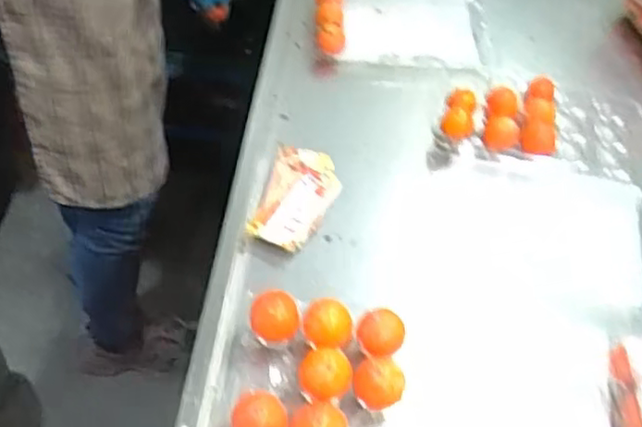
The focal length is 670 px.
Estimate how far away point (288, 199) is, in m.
0.690
